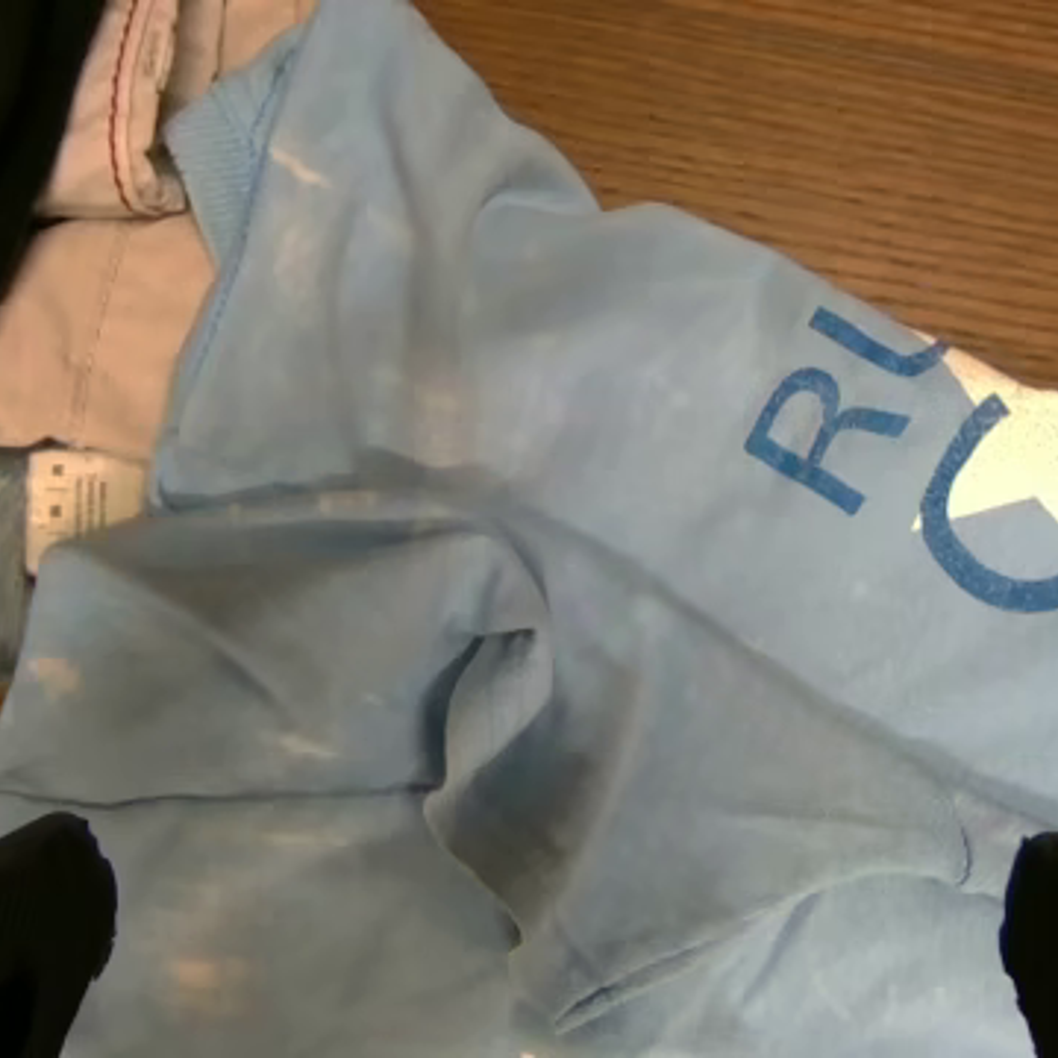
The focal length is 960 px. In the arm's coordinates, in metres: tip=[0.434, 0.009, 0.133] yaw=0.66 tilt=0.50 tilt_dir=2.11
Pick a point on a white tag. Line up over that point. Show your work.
White tag: pixel (80, 483)
Spot straight below the gripper: (519, 706)
Gap right in the picture ≈ -0.091 m
Gap up in the picture ≈ 0.046 m
Picture right, in the arm's axes = (cos(yaw), sin(yaw)) = (cos(0.66), sin(0.66)) = (0.790, 0.613)
Picture up, in the arm's axes = (-sin(yaw), cos(yaw)) = (-0.613, 0.790)
Move = gap right × picture right + gap up × picture up = -0.091 × (0.790, 0.613) + 0.046 × (-0.613, 0.790) = (-0.100, -0.019) m
Target = tip + move = (0.434, 0.009) + (-0.100, -0.019) = (0.334, -0.010) m
Distance to move = √((-0.100)² + (-0.019)²) = 0.102 m
Already lined up (within 0.02 m)? 0.102 ≥ 0.02, so no
